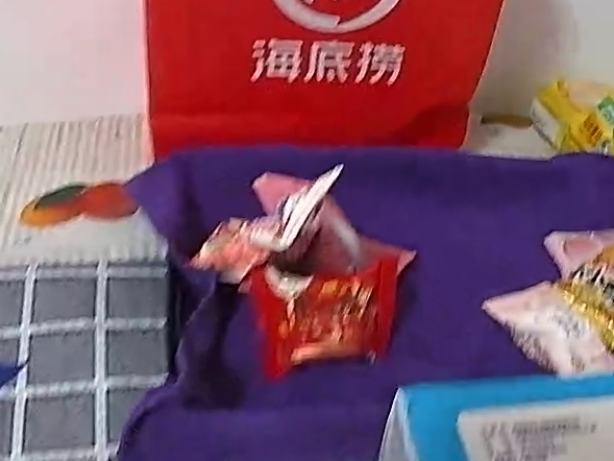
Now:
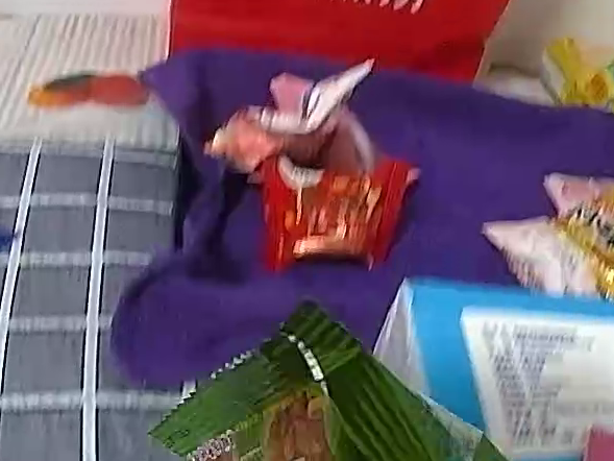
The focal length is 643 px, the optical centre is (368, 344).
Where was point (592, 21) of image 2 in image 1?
[579, 57]
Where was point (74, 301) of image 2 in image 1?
[82, 432]
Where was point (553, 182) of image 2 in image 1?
[553, 240]
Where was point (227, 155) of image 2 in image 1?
[216, 267]
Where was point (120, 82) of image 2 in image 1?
[108, 192]
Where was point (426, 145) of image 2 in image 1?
[419, 223]
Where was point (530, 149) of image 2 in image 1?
[527, 208]
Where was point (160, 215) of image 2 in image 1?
[157, 333]
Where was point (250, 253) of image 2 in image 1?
[249, 364]
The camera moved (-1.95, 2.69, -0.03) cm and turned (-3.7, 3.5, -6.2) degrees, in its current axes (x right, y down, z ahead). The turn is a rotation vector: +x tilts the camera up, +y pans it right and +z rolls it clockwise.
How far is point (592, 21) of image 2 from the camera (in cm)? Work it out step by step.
Match in image 1: (579, 57)
Lens distortion: too large to triangulate
Estimated depth ≈ 54.8 cm
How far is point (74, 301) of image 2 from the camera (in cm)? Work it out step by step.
Match in image 1: (82, 432)
Lens distortion: too large to triangulate
Estimated depth ≈ 27.0 cm
